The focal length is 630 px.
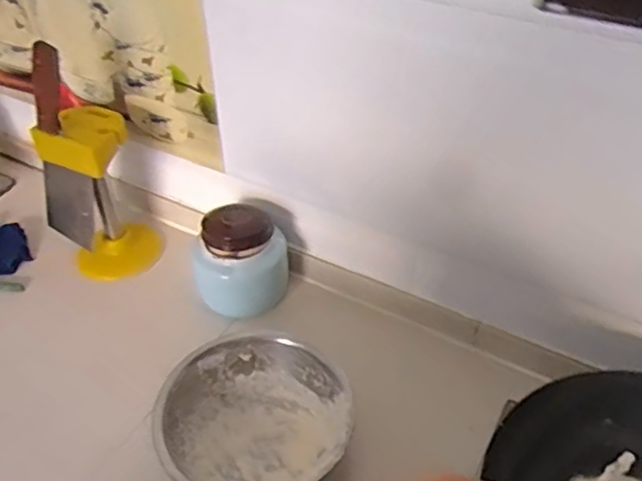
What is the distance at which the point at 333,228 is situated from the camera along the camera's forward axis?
0.884m

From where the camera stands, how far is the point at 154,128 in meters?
0.956

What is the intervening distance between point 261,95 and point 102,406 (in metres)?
0.436

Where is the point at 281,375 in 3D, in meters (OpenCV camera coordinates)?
(-0.049, 0.168, 0.782)

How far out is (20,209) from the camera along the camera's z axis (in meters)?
1.076

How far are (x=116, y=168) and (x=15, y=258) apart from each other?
21.0cm

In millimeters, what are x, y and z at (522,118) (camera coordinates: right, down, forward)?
(229, -139, 717)

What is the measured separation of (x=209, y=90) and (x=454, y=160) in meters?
0.329

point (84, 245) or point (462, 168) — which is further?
point (84, 245)

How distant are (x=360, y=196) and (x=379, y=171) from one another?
0.046m

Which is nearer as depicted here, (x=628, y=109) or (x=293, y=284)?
(x=628, y=109)

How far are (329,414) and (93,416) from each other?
29.0 cm

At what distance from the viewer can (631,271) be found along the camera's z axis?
0.694 meters

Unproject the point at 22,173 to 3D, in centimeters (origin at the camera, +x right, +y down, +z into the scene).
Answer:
(-55.7, -12.5, 117.3)

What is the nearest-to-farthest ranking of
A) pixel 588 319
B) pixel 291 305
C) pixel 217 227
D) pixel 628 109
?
pixel 628 109 → pixel 588 319 → pixel 217 227 → pixel 291 305

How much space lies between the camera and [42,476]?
0.726 m

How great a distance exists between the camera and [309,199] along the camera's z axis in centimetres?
87.5

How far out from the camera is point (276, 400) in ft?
2.528

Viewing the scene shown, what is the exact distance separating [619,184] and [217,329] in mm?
525

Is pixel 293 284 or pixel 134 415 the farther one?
pixel 293 284

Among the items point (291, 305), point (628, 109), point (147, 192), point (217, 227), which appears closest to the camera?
point (628, 109)

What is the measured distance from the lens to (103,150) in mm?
813

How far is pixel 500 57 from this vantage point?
68.3cm
